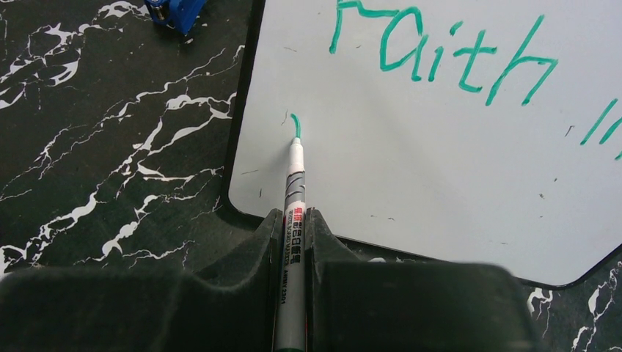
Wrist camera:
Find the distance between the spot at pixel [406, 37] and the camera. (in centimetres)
The camera is 15.9 centimeters from the spot at pixel [406, 37].
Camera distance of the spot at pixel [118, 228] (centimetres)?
Close to 23.0 centimeters.
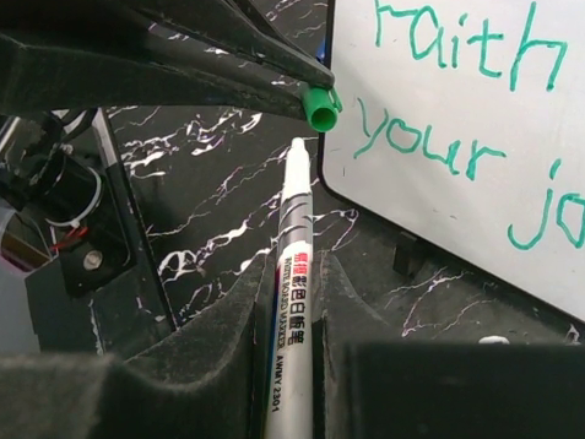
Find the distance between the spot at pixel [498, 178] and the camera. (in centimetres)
The camera is 31.0 centimeters from the spot at pixel [498, 178].
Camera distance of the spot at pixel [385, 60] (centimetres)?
Close to 33.3 centimeters.
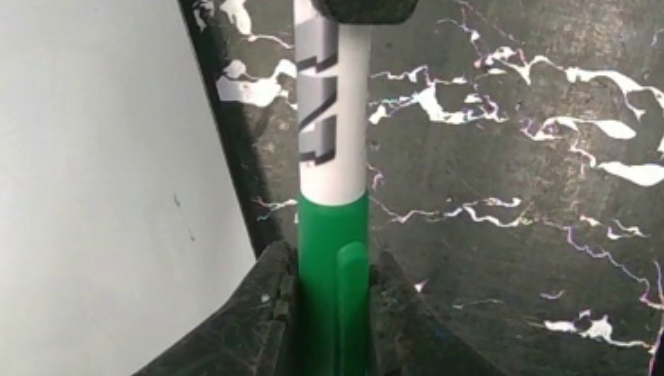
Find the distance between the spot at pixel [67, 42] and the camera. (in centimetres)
The camera is 24.1 centimeters from the spot at pixel [67, 42].
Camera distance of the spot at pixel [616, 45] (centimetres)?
Close to 29.8 centimeters.
